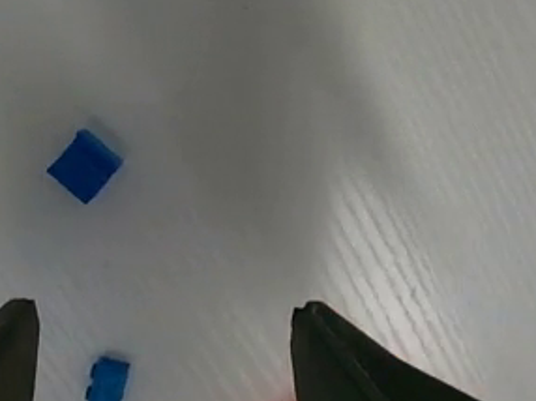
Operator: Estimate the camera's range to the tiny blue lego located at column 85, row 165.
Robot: 221 millimeters
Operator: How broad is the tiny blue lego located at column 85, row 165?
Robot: 16 millimeters
